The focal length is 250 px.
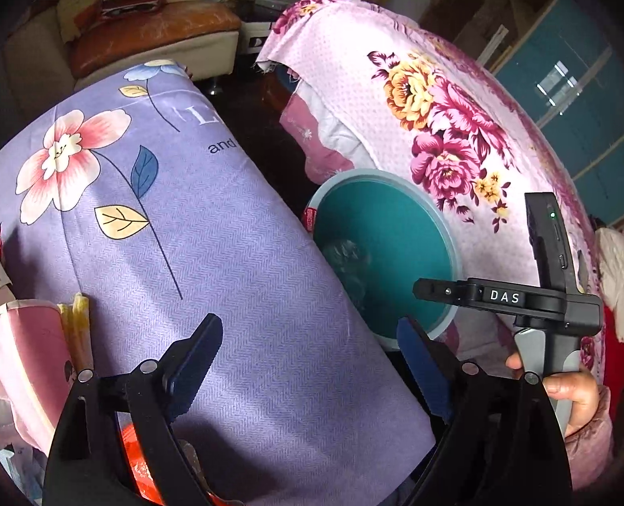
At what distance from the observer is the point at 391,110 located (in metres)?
0.362

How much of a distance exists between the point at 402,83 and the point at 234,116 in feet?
2.709

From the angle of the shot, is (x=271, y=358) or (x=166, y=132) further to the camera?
(x=166, y=132)

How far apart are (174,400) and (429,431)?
21.1cm

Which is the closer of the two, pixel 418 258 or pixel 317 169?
pixel 418 258

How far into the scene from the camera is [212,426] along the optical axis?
12.0 cm

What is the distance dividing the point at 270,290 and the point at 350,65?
1.436ft

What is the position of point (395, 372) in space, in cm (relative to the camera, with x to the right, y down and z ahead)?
(6.8, 9.7, 17.4)

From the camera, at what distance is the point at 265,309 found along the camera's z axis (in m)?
0.161

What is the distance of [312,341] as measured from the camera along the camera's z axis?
16.2 cm

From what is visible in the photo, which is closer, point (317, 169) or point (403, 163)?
point (403, 163)

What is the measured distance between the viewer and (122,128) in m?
0.174

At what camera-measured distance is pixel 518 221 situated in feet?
0.919

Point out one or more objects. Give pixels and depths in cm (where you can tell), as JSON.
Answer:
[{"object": "pink floral cover", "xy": [435, 125], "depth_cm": 32.2}, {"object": "sofa", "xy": [115, 41]}, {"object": "purple floral cover", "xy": [163, 233], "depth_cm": 15.6}, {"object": "bin", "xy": [395, 233], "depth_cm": 40.9}, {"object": "pink paper cup", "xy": [31, 345]}]

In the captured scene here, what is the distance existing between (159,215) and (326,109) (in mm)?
436

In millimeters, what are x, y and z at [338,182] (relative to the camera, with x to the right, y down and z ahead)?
(32, -87, 294)

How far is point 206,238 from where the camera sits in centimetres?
16.6

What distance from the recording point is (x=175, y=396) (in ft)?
0.208
